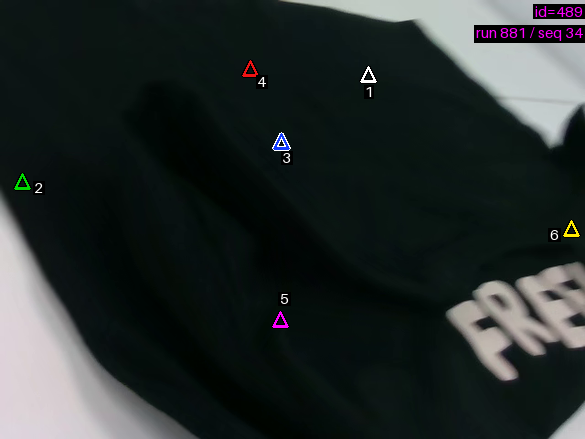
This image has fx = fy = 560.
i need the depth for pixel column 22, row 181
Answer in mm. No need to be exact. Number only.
254
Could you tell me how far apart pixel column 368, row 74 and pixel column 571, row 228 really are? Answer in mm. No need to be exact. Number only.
213
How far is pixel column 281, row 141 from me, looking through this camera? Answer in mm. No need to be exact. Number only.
371
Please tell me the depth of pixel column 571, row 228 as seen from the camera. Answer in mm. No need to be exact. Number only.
427
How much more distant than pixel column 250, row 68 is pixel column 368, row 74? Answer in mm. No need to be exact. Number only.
78
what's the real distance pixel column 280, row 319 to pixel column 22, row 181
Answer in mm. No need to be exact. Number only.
132
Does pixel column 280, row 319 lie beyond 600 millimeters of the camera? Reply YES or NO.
NO
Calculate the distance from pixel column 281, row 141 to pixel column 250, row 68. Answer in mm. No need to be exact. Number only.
85
